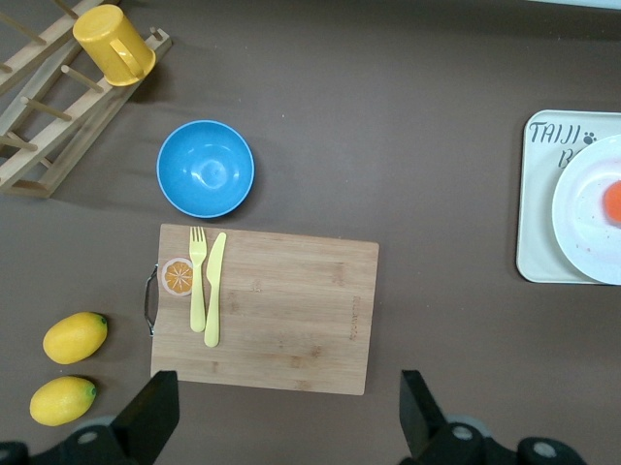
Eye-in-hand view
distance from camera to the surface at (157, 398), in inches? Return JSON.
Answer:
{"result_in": 5.2}
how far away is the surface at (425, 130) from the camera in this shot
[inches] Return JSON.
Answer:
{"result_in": 22.7}
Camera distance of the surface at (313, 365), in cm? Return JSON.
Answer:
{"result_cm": 57.4}
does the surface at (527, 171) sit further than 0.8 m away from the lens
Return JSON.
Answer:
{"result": false}
